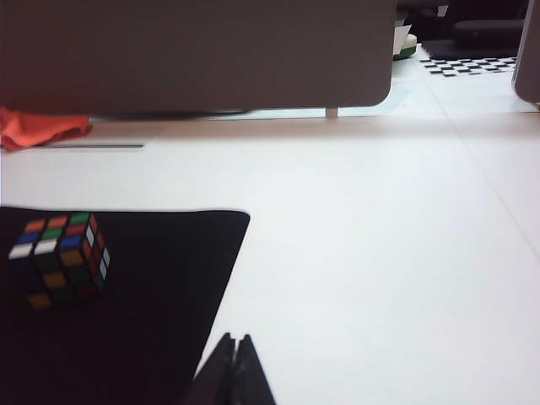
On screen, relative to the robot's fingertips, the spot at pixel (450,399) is lower.
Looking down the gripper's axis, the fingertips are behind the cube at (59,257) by 6.9 in.
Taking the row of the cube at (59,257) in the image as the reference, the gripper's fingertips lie below it.
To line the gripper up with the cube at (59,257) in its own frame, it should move 6.6 in left and 4.7 in down.
